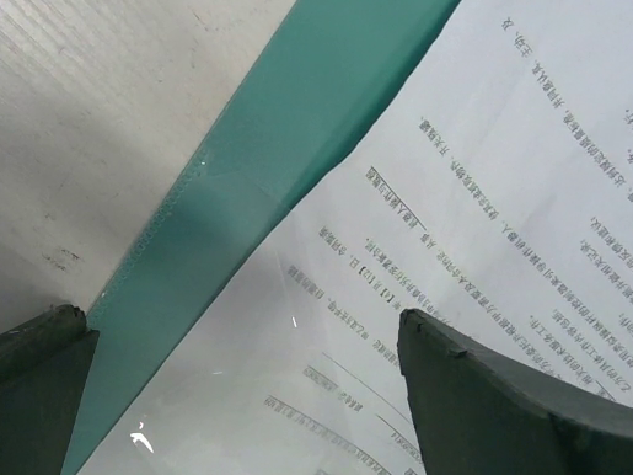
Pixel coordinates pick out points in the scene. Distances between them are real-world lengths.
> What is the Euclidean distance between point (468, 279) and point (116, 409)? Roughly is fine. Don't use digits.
fourteen centimetres
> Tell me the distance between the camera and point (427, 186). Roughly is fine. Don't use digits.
twenty-one centimetres
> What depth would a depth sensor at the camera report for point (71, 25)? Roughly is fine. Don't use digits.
twelve centimetres
